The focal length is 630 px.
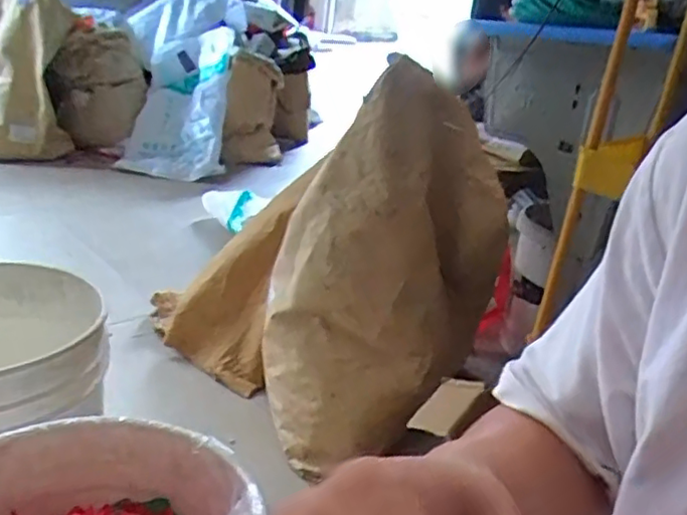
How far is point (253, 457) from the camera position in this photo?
3.661 ft

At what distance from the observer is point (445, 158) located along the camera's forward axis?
3.333 ft

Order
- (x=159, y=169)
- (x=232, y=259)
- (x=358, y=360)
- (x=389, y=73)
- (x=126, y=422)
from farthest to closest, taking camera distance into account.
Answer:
(x=159, y=169) → (x=232, y=259) → (x=358, y=360) → (x=389, y=73) → (x=126, y=422)

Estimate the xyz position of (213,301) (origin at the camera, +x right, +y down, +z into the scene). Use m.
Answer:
(-0.277, 0.094, 1.338)

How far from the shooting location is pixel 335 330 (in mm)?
1076

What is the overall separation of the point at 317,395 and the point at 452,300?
287 mm

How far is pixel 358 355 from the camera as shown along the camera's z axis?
106.6 centimetres

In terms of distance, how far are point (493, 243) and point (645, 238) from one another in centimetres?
76.7

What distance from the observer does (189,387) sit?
3.909 feet

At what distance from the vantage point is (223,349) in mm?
1286

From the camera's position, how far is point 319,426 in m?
1.053

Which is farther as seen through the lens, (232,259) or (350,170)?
(232,259)

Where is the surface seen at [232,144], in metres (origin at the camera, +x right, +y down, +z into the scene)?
(-0.493, -0.504, 2.790)

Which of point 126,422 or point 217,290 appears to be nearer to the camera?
point 126,422

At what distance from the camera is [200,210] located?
7.050 feet

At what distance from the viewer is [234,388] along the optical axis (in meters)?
1.248

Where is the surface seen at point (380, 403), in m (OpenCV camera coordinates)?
(0.064, 0.251, 1.072)

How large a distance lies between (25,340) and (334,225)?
50.6 cm

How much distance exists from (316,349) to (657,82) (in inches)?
27.03

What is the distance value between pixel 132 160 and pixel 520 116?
5.813ft

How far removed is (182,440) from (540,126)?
0.788m

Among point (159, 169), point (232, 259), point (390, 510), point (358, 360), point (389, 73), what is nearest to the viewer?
point (390, 510)

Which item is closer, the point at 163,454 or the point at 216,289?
the point at 163,454
